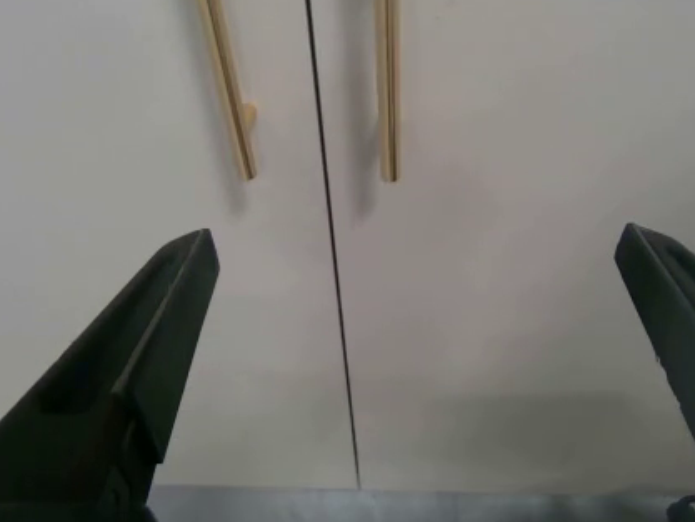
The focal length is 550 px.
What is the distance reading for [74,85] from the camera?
0.32 metres

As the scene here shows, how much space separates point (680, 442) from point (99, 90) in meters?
0.61

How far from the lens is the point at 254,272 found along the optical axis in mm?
413

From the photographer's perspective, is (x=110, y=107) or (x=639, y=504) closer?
(x=110, y=107)

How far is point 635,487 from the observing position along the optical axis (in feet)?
2.02

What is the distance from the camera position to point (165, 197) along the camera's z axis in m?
0.37

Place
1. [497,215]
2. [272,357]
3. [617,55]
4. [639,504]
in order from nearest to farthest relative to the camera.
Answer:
[617,55] < [497,215] < [272,357] < [639,504]

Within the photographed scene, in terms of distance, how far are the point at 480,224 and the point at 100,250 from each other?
27.6 centimetres

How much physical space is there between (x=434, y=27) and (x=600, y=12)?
86mm

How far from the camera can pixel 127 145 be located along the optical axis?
346 millimetres

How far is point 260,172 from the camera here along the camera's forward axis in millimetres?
354

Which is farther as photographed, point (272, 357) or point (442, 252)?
point (272, 357)

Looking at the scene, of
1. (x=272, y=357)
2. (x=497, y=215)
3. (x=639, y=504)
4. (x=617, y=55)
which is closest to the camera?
(x=617, y=55)

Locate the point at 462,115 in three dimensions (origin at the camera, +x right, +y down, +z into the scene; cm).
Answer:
(6.8, -8.5, 31.7)

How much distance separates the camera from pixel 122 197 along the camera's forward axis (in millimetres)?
375

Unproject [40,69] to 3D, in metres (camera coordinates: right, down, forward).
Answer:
(-0.170, -0.107, 0.313)

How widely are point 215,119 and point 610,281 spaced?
0.30m

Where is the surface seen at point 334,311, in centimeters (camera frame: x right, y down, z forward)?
(-1.0, 4.0, 43.5)

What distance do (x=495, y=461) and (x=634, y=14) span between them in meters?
0.47

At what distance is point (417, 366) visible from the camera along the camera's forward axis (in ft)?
1.57

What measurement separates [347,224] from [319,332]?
0.390 feet

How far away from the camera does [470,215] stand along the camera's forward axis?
363 mm

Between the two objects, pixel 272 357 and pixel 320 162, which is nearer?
pixel 320 162
